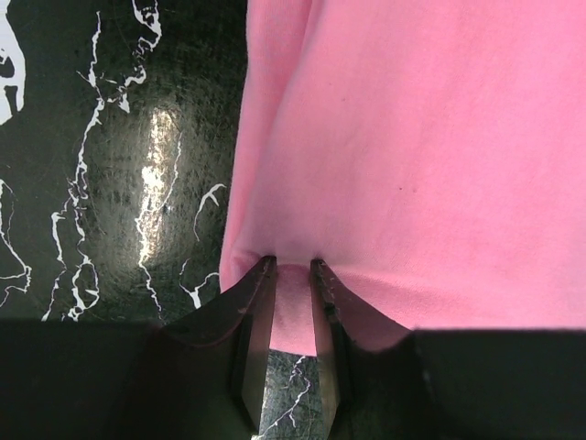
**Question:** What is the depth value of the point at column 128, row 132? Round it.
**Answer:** Around 14 cm

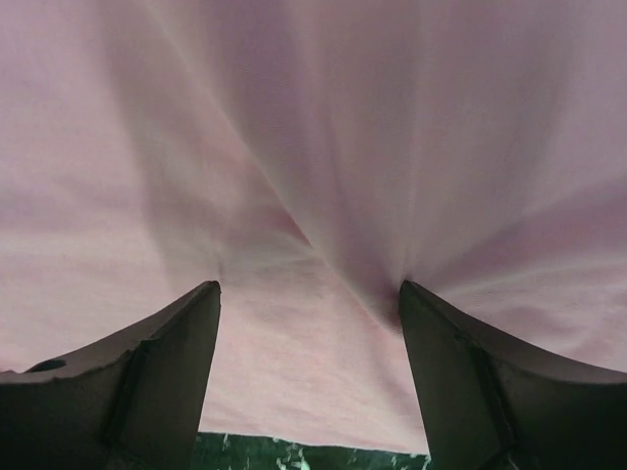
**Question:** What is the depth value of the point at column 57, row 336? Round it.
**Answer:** Around 19 cm

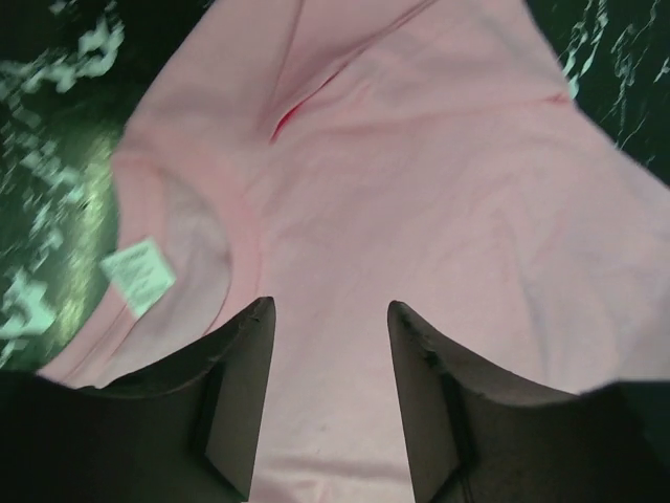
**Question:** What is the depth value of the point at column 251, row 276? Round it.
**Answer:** Around 26 cm

